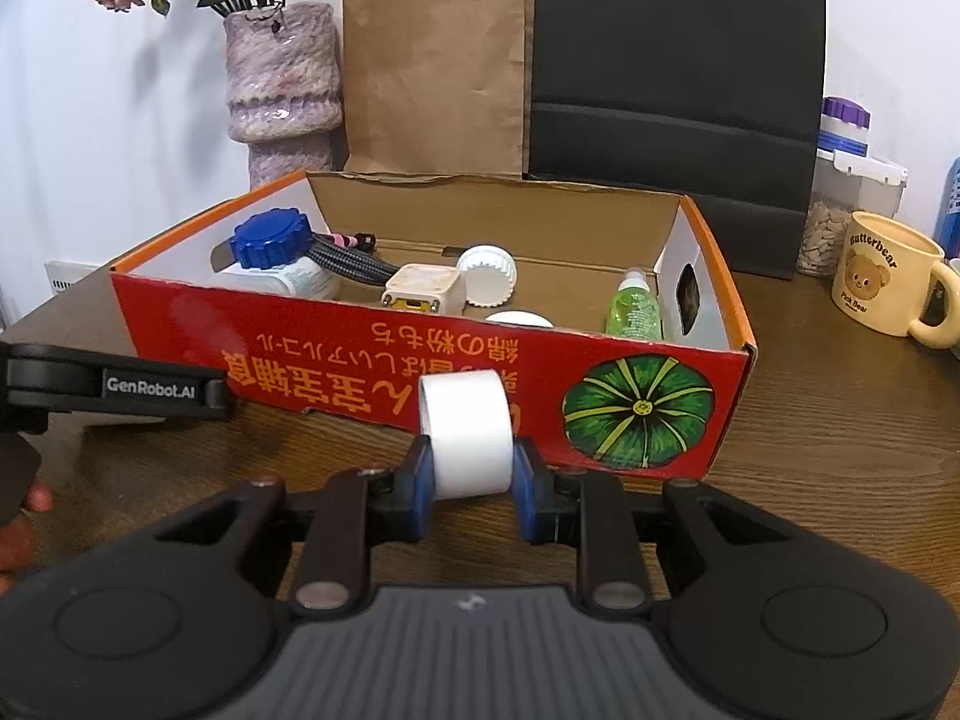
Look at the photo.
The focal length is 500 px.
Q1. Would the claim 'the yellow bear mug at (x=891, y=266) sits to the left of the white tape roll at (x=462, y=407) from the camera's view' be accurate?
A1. no

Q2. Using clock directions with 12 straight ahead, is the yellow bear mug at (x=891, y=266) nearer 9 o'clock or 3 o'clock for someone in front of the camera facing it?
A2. 9 o'clock

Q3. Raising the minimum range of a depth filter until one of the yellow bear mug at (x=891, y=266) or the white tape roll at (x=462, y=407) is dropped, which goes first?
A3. the white tape roll

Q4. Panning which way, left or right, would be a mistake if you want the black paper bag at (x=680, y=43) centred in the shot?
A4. left

